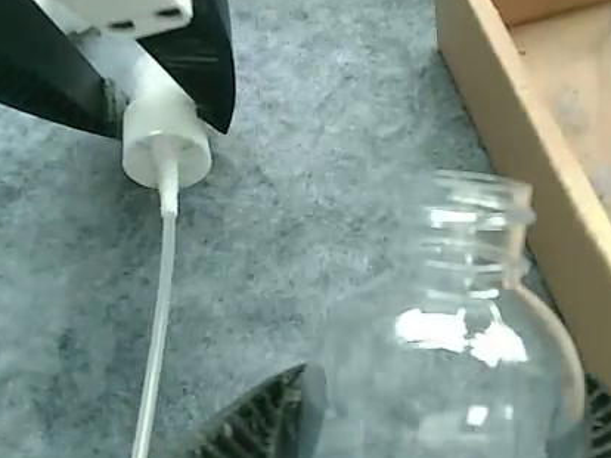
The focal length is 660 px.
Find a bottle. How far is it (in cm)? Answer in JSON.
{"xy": [442, 430], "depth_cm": 9.3}
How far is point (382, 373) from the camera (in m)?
0.10
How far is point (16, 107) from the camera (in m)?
0.16
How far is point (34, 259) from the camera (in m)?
0.18
